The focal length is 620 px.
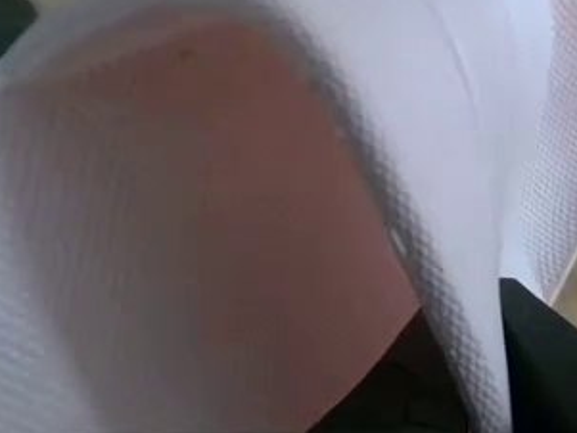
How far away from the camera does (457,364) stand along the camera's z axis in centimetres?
7.1

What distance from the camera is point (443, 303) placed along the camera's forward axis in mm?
74

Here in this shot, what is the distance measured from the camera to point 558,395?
0.205 ft

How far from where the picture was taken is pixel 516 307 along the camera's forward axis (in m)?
0.088

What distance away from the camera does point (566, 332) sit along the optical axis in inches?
3.10

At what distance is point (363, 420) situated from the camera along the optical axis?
0.061 m
